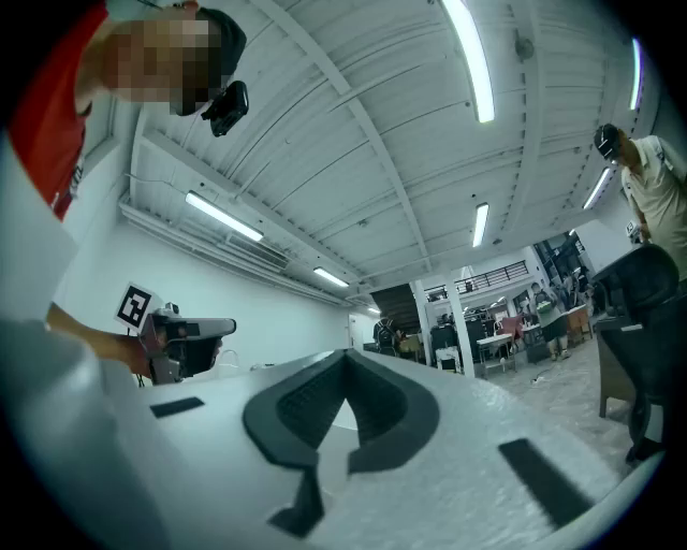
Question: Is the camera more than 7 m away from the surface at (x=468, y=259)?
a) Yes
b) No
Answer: b

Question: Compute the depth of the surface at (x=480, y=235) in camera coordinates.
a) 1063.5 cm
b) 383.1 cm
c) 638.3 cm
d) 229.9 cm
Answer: d

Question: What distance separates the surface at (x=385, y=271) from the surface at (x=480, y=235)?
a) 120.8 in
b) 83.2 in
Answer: b

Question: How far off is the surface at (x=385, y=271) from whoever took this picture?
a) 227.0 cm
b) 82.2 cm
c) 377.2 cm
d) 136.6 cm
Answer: c

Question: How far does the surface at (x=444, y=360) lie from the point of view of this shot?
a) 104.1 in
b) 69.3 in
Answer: a

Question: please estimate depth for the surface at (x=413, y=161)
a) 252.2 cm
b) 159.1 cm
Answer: b

